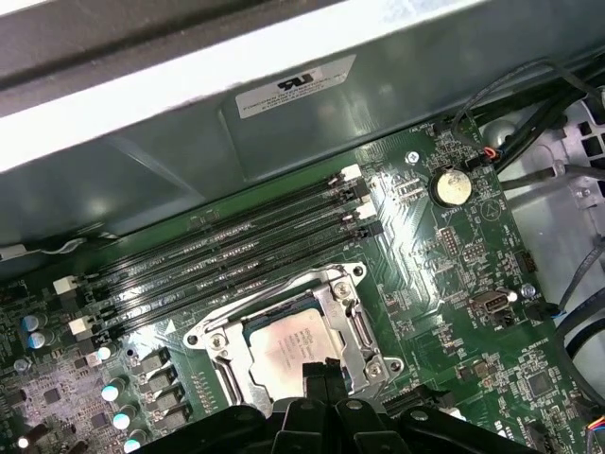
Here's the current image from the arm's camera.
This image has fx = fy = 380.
(1) How much extra depth does the metal-framed socket at x=355, y=326 have over the spot at x=212, y=120, in centimetres?
Solution: 10.5 centimetres
(2) How much distance lies between the metal-framed socket at x=355, y=326 and the spot at x=315, y=317, point to point, in centimetres?
Solution: 2.3 centimetres
(3) dist the spot at x=254, y=373 to the cpu at x=288, y=342, in centimetres?
Solution: 2.3 centimetres
(4) The spot at x=326, y=375 is how far from the spot at x=588, y=272, in centimetres?
Solution: 19.2 centimetres
